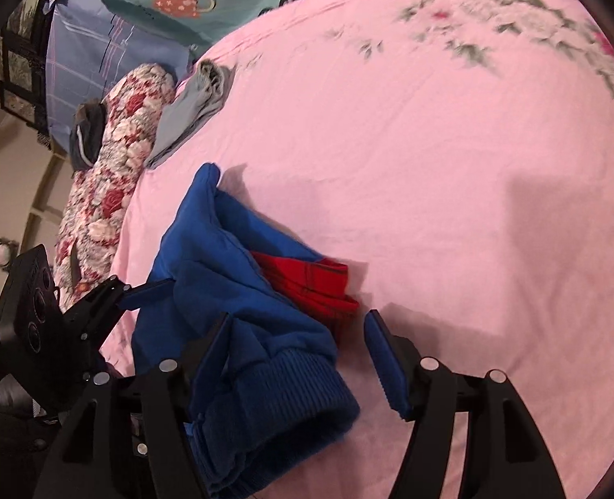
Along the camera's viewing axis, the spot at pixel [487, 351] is 87mm out.
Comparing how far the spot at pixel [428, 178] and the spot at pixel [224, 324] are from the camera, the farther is the spot at pixel [428, 178].
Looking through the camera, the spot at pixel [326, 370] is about 98mm away.
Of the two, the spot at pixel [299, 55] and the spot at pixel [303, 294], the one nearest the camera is the spot at pixel [303, 294].
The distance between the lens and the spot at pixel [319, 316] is 127mm.
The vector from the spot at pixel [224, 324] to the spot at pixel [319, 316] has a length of 49mm.
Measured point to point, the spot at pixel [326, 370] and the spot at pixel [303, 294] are 46mm apart.
